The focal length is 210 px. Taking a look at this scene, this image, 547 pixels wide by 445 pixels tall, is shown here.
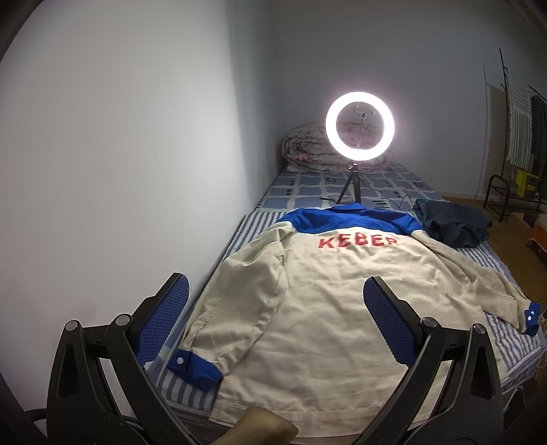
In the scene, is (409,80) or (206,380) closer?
(206,380)

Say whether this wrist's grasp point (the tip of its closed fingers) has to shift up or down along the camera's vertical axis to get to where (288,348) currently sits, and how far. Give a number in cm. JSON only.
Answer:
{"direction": "down", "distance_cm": 19.2}

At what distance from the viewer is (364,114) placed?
2.011ft

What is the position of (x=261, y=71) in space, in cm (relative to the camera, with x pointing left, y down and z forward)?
(6.7, -74.6, 89.1)

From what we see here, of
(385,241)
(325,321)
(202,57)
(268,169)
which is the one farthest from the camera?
(268,169)

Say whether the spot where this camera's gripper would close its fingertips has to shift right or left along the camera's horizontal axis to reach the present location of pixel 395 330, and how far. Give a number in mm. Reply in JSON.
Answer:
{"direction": "right", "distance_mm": 54}

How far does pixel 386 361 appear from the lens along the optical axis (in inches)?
10.06

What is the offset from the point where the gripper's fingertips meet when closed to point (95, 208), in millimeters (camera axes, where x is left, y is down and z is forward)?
(247, -47, 83)

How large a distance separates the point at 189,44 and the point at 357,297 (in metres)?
0.698

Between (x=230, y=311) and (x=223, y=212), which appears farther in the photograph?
(x=223, y=212)

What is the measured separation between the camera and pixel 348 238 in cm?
57.7

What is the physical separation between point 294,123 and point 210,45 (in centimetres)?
123.0

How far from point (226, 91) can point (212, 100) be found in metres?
0.106

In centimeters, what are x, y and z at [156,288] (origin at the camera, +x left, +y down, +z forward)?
(22.4, 13.5, 33.8)

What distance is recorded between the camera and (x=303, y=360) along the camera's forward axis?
289 millimetres

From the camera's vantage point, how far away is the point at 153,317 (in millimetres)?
72

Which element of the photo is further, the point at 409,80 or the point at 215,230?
the point at 409,80

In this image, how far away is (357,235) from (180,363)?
1.799 feet

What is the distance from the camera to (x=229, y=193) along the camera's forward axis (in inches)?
26.02

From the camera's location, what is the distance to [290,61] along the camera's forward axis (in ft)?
4.435

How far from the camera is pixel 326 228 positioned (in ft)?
2.104

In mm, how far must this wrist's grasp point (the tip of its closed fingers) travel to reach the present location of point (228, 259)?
434

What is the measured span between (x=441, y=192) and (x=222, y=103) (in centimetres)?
207.0

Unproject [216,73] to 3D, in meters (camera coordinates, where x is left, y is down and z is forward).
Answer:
(0.170, -0.421, 0.496)

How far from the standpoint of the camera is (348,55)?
49.47 inches

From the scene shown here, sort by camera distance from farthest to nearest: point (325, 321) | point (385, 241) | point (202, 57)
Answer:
point (385, 241)
point (202, 57)
point (325, 321)

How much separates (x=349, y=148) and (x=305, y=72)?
1.138 m
